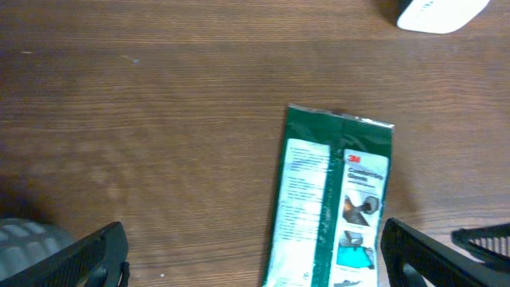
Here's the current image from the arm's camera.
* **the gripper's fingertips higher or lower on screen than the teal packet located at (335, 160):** lower
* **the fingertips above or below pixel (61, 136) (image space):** below
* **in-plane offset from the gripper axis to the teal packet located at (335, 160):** 9.8 cm right and 8.4 cm down
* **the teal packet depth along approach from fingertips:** 20.3 cm
